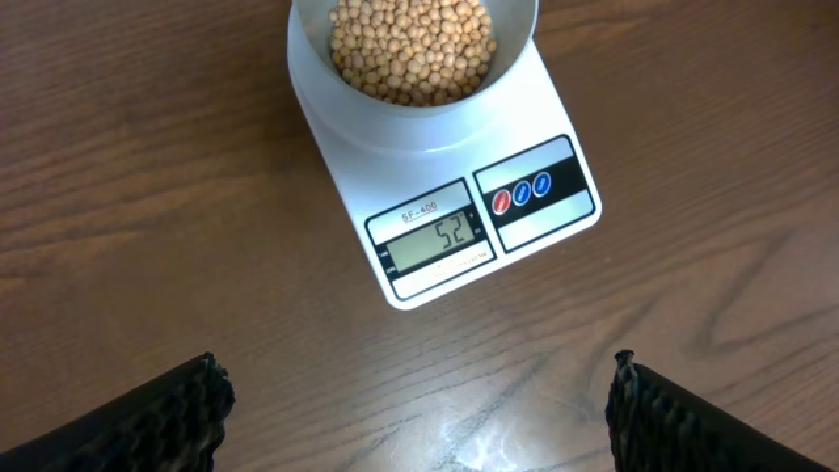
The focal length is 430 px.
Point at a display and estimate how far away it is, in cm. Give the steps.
Location: (443, 235)
Edge pixels: (392, 258), (468, 224)
Span in pixels = √((468 − 392)² + (258 − 224)²) = 83 px
Actual span ≈ 5.2 cm
Depth = focal length × actual span / span in pixels = 430 × 5.2 / 83 = 26.9 cm
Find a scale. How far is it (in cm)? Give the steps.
Location: (464, 182)
Edge pixels: (329, 167), (547, 71)
Span in pixels = √((547 − 329)² + (167 − 71)²) = 238 px
Actual span ≈ 15.1 cm
Depth = focal length × actual span / span in pixels = 430 × 15.1 / 238 = 27.3 cm
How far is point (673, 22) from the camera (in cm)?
30.6
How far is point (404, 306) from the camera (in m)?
0.26
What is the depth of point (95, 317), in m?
0.26
